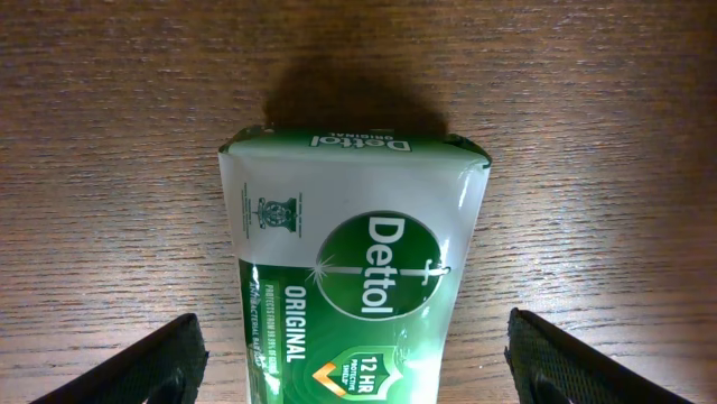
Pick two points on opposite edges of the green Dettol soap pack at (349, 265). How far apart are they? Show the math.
Real size ≈ 5.1 cm
Edge pixels: (239, 265), (464, 265)
Size in pixels = 464 - 239 = 225 px
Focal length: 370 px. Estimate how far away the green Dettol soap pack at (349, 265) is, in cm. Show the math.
Depth = focal length × real size / size in pixels = 370 × 5.1 / 225 = 8.4 cm
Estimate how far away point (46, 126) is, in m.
0.096
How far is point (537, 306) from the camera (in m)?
0.120
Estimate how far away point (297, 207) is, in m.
0.073
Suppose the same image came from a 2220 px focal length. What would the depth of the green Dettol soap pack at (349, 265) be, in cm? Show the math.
Depth = focal length × real size / size in pixels = 2220 × 5.1 / 225 = 50.3 cm
